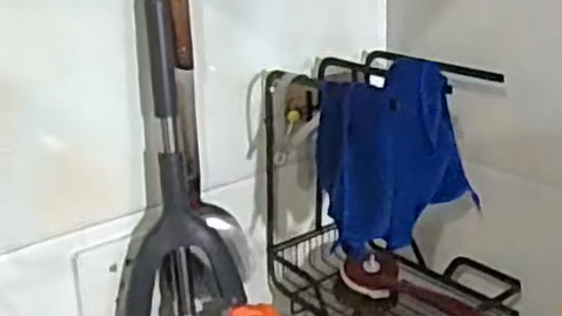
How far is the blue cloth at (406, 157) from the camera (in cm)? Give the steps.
Opposite edges: (356, 81), (399, 249)
Actual span ≈ 17.2 cm
Apparent span = √((399 − 356)² + (249 − 81)²) = 173 px
Focal length ≈ 760 px
Distance from the camera = focal length × actual span / apparent span = 760 × 17.2 / 173 = 75.6 cm
